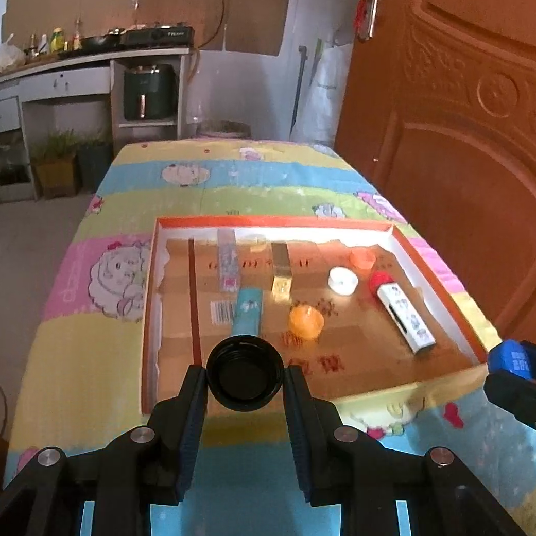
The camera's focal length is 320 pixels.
If someone slid the white cap located at (342, 280) over to the black bottle cap located at (245, 375), would it travel up or down in the frame? -> down
If the white cap located at (342, 280) stays put, which way does the teal packet located at (247, 312) go to reach it, right or left? -> right
camera-relative depth of the black bottle cap located at (245, 375) versus the orange cap located at (305, 322): farther or closer? -> closer
If the red cap located at (379, 278) had to go to where the gold box located at (281, 271) is, what would the move be in the camera's left/right, up/down and forward/back directions? Report lengths in cm. -> left: 10.9 cm / up: 0.5 cm / back: 1.7 cm
Toward which side of the frame must the white cap located at (342, 280) be moved to get to the colourful cartoon cloth located at (130, 207)? Say left or right. -> left
